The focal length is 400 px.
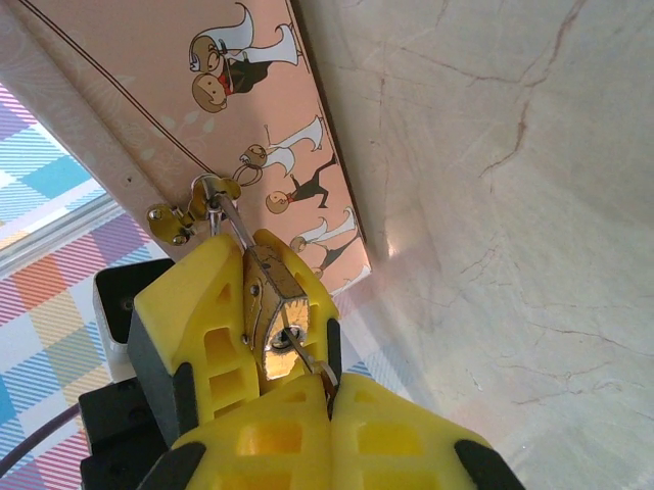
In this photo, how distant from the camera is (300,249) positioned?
213mm

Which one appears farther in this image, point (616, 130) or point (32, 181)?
point (32, 181)

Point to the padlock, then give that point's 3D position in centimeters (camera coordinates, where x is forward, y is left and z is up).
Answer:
(268,291), at (10.5, 1.4, -1.2)

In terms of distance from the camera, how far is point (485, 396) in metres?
0.207

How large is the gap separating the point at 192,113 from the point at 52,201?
79.2 cm

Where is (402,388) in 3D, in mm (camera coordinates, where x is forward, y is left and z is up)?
(466, -93, -165)

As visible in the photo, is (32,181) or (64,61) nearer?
(64,61)

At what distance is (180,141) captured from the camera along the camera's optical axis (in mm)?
145

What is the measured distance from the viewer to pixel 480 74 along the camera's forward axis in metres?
0.088

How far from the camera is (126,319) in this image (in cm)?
18.1

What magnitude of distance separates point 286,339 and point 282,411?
0.036 m

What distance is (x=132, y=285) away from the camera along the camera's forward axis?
0.631 ft

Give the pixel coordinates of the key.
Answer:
(305, 357)

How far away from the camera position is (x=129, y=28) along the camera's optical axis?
0.119 meters

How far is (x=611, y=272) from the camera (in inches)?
3.36

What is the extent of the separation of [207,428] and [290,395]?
18 millimetres

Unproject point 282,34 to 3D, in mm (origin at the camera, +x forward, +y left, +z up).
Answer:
(140, 14, 74)

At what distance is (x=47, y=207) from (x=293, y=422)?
894mm
